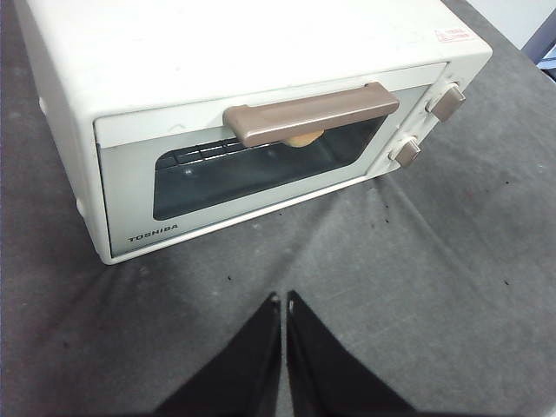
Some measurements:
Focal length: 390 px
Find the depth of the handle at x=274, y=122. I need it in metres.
0.253 m
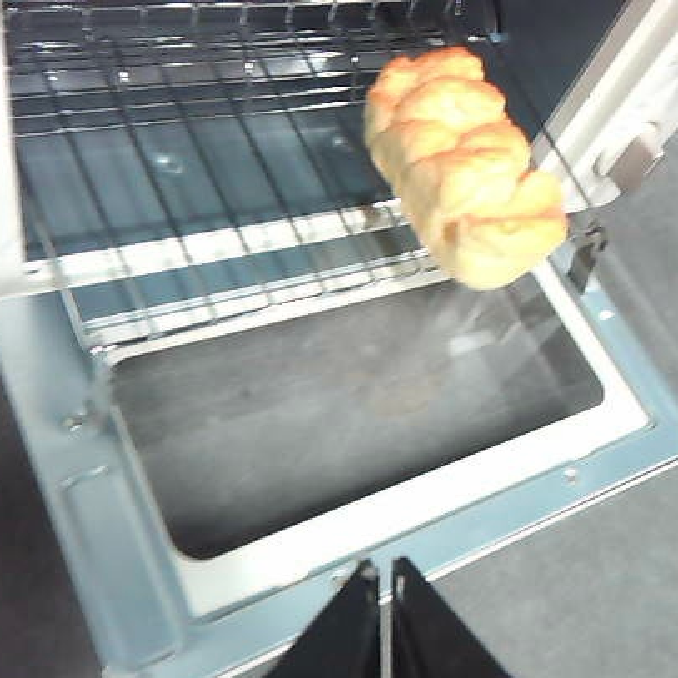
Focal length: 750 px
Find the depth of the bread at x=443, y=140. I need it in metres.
0.308 m
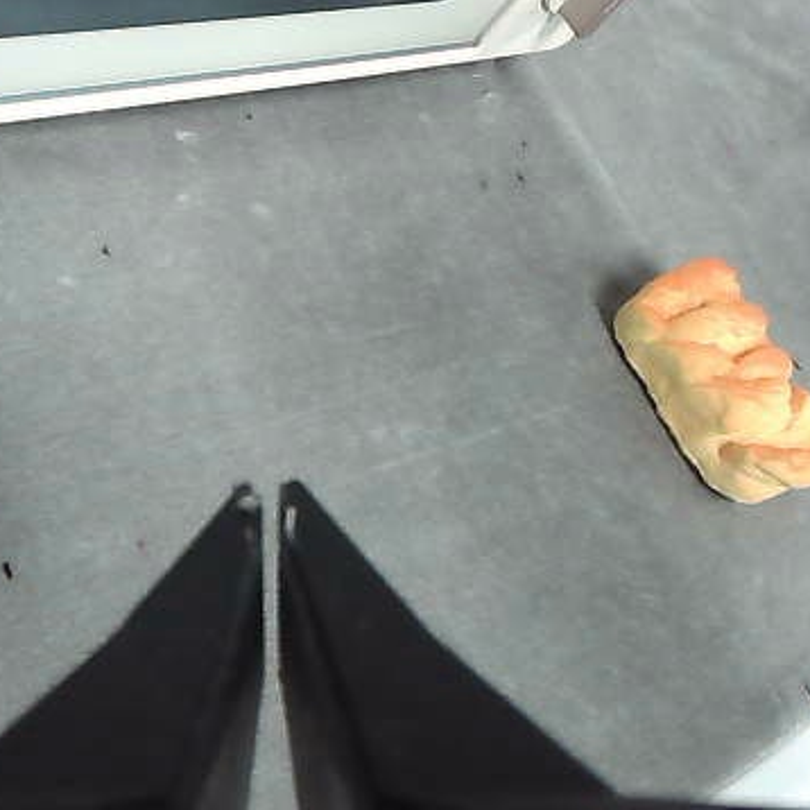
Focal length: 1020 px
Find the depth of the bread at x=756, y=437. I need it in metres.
0.425 m
